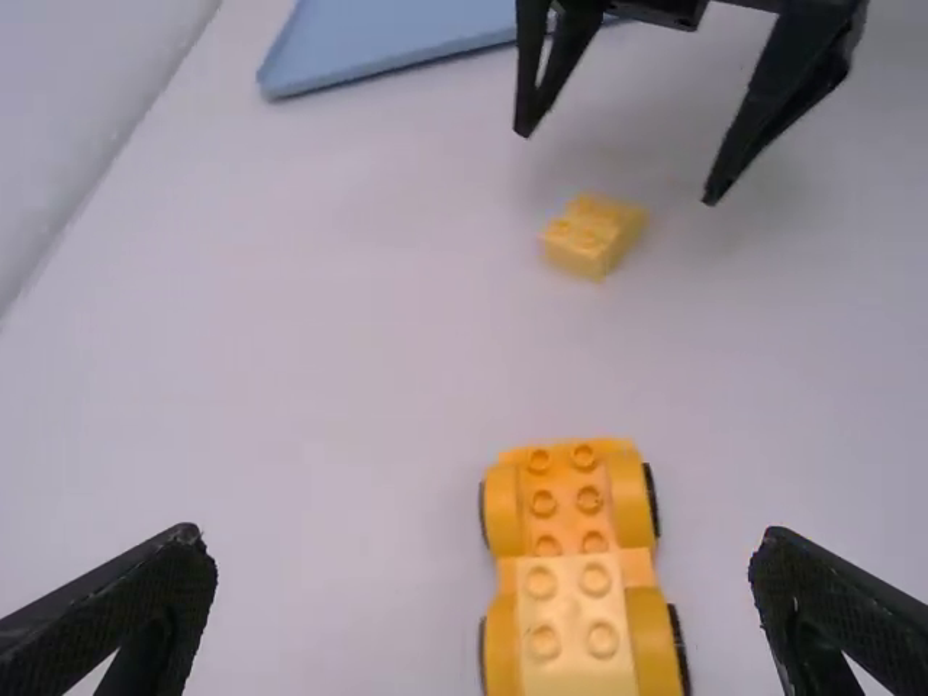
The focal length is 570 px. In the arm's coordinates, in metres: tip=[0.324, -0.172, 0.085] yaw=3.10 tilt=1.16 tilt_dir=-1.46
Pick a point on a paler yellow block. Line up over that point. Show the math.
Paler yellow block: pixel (573, 631)
Where the gripper would land: (575, 655)
Error right in the picture ≈ 0.000 m
Error up in the picture ≈ 0.006 m
Picture right, in the arm's axes = (cos(yaw), sin(yaw)) = (cos(3.10), sin(3.10)) = (-0.999, 0.042)
Picture up, in the arm's axes = (-sin(yaw), cos(yaw)) = (-0.042, -0.999)
Move = error right × picture right + error up × picture up = 0.000 × (-0.999, 0.042) + 0.006 × (-0.042, -0.999) = (0.000, -0.006) m
New position = tip + move = (0.324, -0.172) + (0.000, -0.006) = (0.324, -0.178) m
Length of the move = √(0.000² + (-0.006)²) = 0.006 m
Lined up before moving (within 0.02 m)? 0.006 < 0.02, so yes
